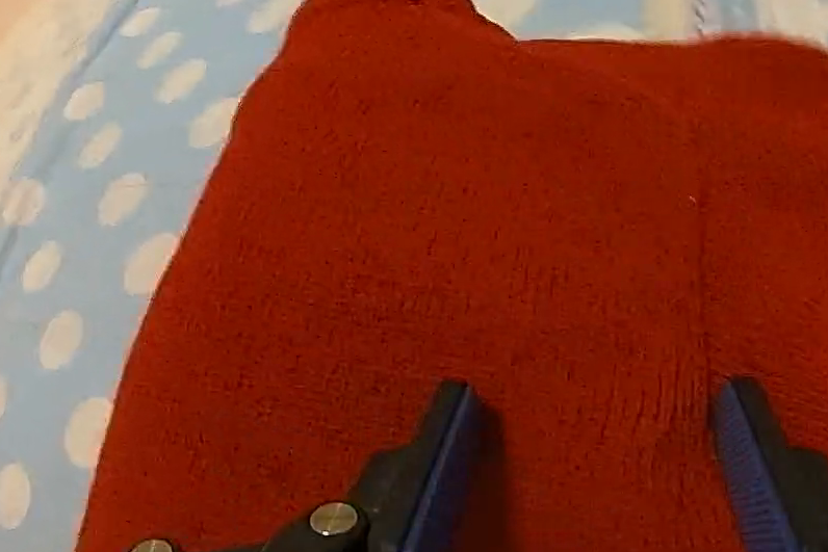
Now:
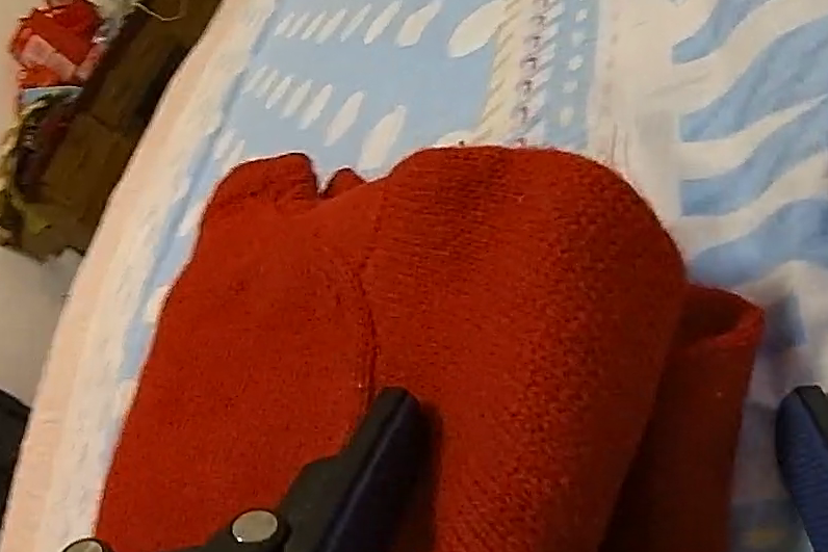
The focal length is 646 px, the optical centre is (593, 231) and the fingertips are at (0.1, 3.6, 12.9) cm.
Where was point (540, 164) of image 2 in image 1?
out of view
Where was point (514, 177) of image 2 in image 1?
out of view
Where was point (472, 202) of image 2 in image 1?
[823, 101]
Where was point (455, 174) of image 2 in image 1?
[796, 66]
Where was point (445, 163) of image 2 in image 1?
[780, 52]
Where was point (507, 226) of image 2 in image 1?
out of view
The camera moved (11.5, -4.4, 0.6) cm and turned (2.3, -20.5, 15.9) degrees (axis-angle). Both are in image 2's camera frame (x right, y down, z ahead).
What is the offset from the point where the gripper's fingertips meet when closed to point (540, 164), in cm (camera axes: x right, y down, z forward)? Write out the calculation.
In image 1: out of view, so can't triangulate
Estimated depth ≈ 11.5 cm
Right of the camera = (x - centre x) * depth / focal length = (540 - 593) * 11.5 / 646 = -0.9 cm
Down from the camera = (y - centre y) * depth / focal length = (164 - 231) * 11.5 / 646 = -1.2 cm
From the fingertips = (right, down, depth) - fingertips = (-0.9, -1.2, 11.5) - (0.1, 3.6, 12.9) = (-1.0, -4.8, -1.4) cm
If I closed now, would that point be between the fingertips? no
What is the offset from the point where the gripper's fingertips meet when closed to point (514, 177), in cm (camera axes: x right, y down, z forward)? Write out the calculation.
In image 1: out of view, so can't triangulate
Estimated depth ≈ 11.6 cm
Right of the camera = (x - centre x) * depth / focal length = (514 - 593) * 11.6 / 646 = -1.4 cm
Down from the camera = (y - centre y) * depth / focal length = (177 - 231) * 11.6 / 646 = -1.0 cm
From the fingertips = (right, down, depth) - fingertips = (-1.4, -1.0, 11.6) - (0.1, 3.6, 12.9) = (-1.5, -4.6, -1.3) cm
If I closed now, would that point be between the fingertips? no
